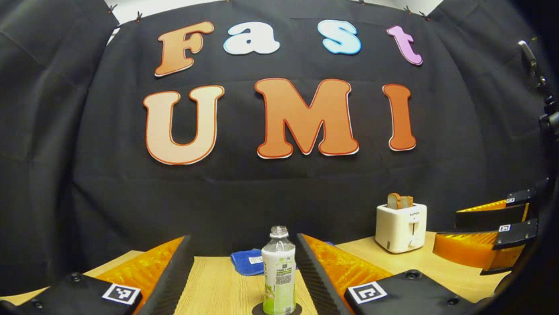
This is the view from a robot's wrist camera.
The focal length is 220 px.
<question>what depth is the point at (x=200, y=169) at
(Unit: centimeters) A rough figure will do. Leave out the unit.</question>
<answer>58</answer>
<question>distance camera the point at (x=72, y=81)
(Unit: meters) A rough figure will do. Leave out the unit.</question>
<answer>0.46</answer>
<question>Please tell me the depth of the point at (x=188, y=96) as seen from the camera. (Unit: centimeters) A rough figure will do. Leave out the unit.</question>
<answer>61</answer>
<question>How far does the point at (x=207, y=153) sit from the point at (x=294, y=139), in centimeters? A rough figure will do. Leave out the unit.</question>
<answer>26</answer>
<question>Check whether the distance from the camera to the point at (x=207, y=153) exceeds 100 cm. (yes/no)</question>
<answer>no</answer>
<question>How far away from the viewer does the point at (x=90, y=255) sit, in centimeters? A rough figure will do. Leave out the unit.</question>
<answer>47</answer>
